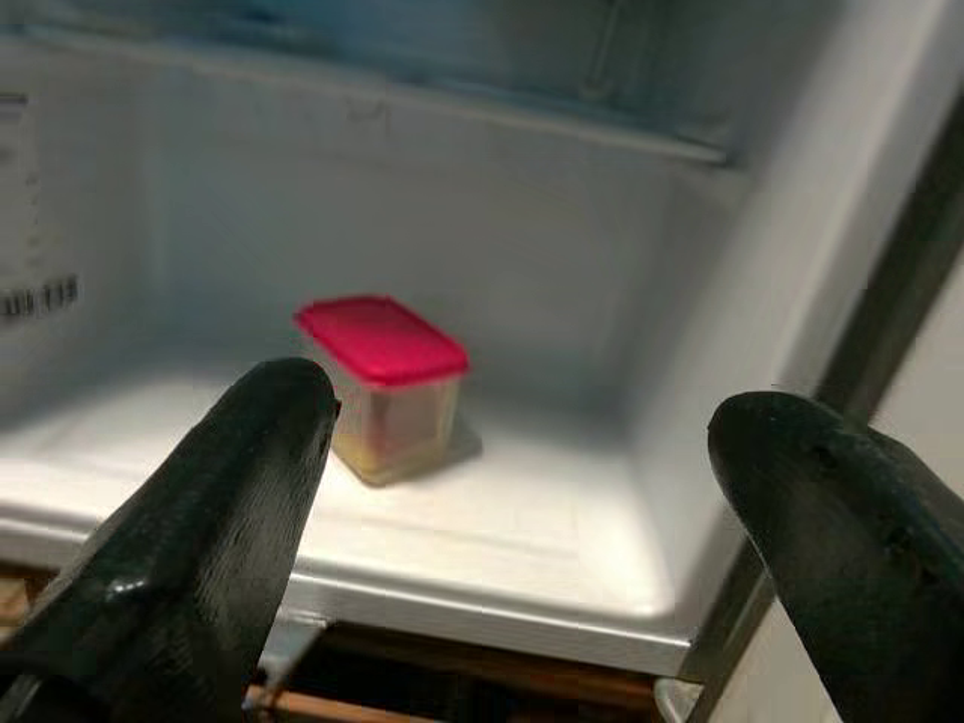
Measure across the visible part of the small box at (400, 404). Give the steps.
True span ≈ 10.2 cm
Opposite edges: (368, 296), (421, 472)
Span in the image = sqrt((421 - 368)^2 + (472 - 296)^2) = 184 px
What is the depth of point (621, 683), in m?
0.266
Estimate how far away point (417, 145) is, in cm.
36.6
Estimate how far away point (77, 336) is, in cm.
34.6
